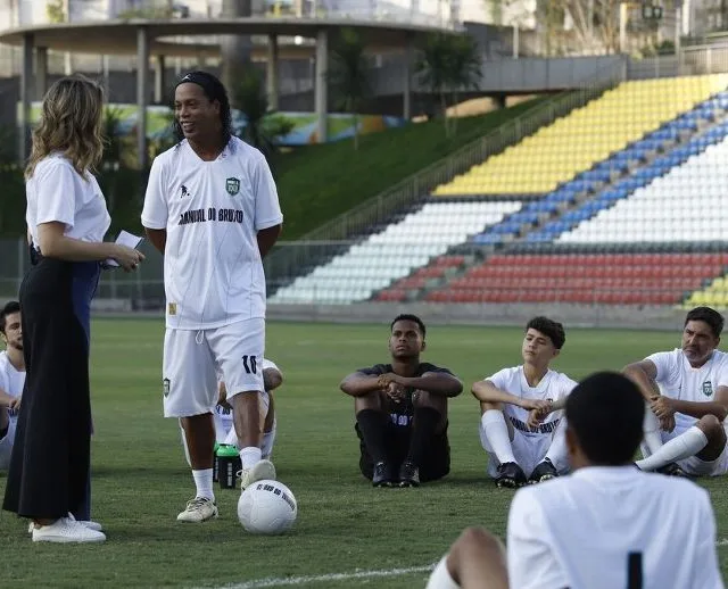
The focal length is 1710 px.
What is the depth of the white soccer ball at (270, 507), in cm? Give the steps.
Edges: (236, 507), (297, 507)
True size ≈ 29.6 cm
Size in the image = 297 − 236 = 61 px
Depth = focal length × true size / size in the image = 1710 × 29.6 / 61 = 829.8 cm
